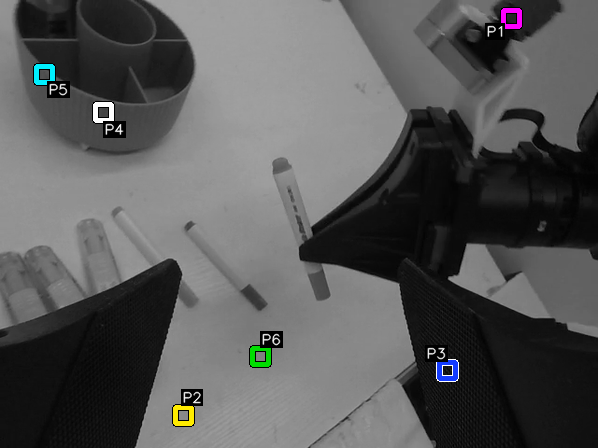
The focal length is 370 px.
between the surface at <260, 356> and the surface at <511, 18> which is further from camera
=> surface at <260, 356>
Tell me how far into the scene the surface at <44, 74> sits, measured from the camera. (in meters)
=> 0.289
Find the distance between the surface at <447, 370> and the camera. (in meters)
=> 0.103
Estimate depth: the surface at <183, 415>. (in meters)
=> 0.317
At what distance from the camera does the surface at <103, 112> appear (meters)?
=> 0.314
